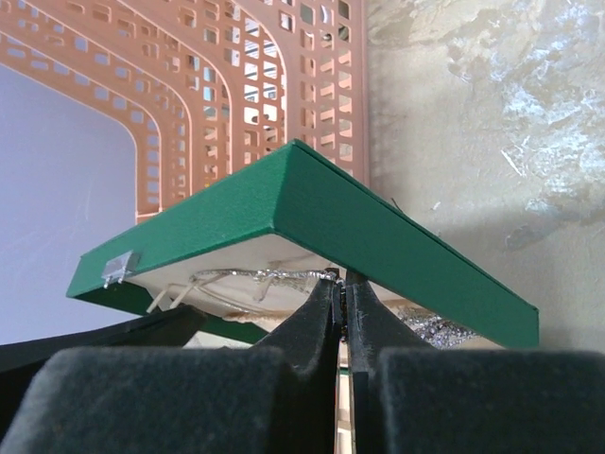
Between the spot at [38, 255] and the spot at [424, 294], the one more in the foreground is the spot at [424, 294].
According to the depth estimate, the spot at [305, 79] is 0.319 meters from the camera.
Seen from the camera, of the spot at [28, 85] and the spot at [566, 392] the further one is the spot at [28, 85].
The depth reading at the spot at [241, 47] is 0.377 meters.
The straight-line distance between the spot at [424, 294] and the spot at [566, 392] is 0.121 meters.
